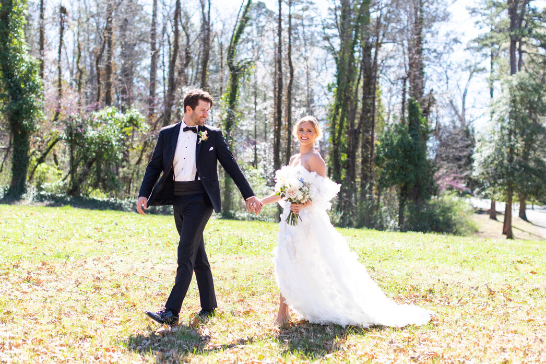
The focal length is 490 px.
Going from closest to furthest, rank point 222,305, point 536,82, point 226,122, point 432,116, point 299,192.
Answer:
1. point 299,192
2. point 222,305
3. point 226,122
4. point 536,82
5. point 432,116

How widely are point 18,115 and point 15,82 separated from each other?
1255 mm

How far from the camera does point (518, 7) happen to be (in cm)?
2751

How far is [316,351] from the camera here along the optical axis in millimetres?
4156

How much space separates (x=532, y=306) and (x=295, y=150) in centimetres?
2316

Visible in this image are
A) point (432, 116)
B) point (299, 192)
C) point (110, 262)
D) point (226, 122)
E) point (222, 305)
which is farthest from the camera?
point (432, 116)

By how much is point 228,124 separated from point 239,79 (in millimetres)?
2228

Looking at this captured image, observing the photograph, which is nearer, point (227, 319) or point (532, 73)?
point (227, 319)

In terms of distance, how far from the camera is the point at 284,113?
30309mm

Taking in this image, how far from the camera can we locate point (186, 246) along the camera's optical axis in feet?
15.4

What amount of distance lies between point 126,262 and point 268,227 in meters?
6.84

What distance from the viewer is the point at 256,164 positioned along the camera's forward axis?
31.8 metres

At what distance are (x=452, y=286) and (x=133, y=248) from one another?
18.4 feet

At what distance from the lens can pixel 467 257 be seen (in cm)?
995

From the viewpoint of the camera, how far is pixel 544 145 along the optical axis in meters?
23.5

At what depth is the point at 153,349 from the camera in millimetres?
4137

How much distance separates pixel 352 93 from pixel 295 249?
60.1 feet

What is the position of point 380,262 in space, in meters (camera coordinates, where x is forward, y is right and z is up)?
(8.81, 1.92, -1.44)

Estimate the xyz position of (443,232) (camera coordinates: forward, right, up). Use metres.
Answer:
(19.29, 6.68, -1.96)

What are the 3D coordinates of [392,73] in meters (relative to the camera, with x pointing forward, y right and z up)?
(31.13, 7.53, 6.83)

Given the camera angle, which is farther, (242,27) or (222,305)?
(242,27)

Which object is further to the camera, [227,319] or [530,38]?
[530,38]

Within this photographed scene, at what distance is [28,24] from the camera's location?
2071 cm
